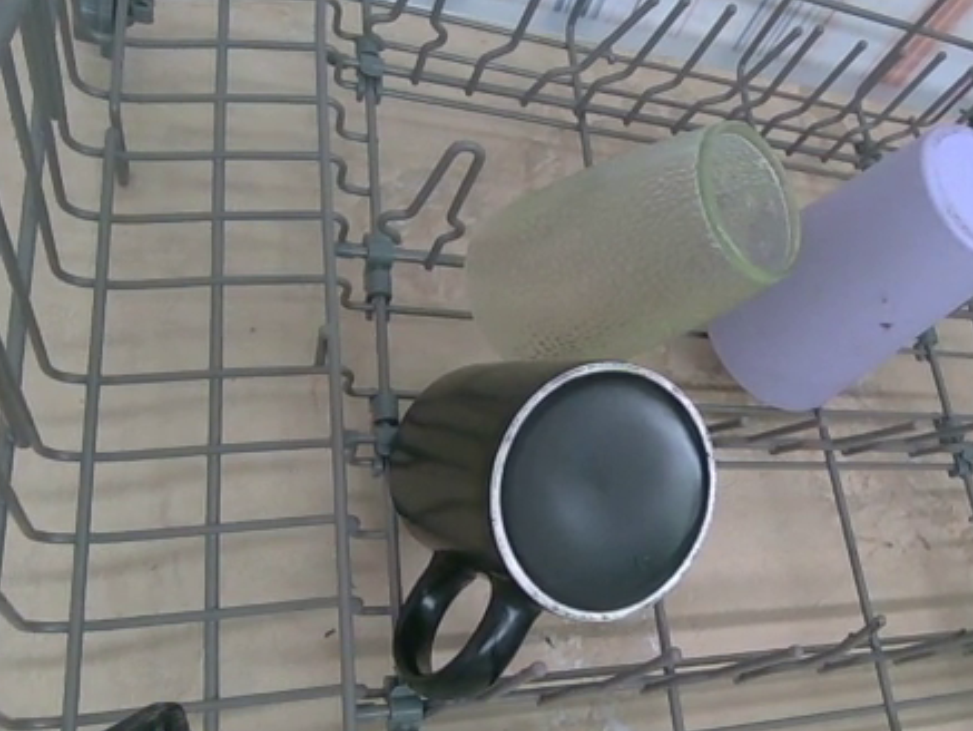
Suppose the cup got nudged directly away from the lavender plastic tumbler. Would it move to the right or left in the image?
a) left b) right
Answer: a
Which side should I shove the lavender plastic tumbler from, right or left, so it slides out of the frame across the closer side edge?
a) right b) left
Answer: b
